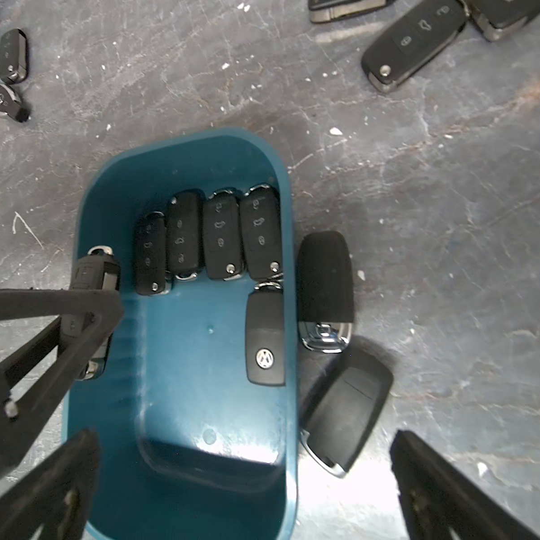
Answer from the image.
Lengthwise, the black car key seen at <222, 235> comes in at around 69 mm.
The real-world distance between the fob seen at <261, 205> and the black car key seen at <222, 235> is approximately 37 mm.
